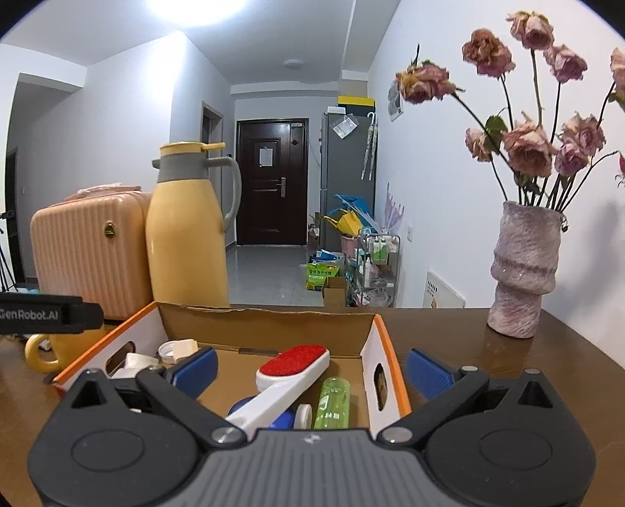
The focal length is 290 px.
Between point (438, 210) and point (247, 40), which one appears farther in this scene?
point (247, 40)

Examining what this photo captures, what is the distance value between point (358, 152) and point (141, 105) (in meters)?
2.253

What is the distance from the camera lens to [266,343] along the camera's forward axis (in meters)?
0.396

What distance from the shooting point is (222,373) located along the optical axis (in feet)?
1.154

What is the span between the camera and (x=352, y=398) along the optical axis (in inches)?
12.37

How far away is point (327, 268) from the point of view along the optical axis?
268.3 cm

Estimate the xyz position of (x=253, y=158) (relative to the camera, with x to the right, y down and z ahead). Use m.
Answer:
(-0.956, -1.962, 4.265)

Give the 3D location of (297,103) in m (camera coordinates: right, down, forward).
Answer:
(-0.246, -2.803, 3.949)

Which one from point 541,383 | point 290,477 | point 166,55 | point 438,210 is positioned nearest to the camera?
point 290,477

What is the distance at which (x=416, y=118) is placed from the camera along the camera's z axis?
150.2 centimetres

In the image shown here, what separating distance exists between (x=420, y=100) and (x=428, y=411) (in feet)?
1.203

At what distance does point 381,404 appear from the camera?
0.872 ft

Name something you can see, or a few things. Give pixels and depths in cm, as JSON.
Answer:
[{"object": "red-padded lint brush", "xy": [291, 369], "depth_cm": 27.9}, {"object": "open cardboard box", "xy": [385, 343], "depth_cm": 30.6}]

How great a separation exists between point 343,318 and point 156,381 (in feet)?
1.030

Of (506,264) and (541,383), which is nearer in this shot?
(541,383)

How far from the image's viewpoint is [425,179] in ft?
4.771

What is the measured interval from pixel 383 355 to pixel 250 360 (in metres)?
0.185

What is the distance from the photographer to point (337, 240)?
2942 millimetres
